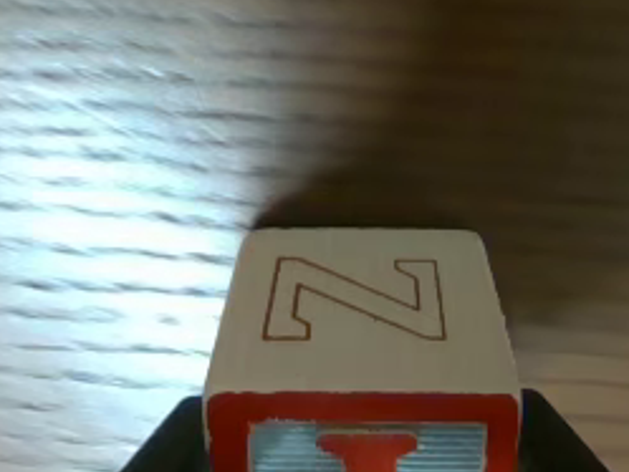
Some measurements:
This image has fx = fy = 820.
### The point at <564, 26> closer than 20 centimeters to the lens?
Yes.

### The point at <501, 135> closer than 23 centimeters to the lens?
Yes.

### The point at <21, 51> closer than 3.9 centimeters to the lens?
No.

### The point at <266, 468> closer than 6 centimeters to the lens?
No.

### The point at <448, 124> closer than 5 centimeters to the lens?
No.

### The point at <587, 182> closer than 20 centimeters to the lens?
Yes.

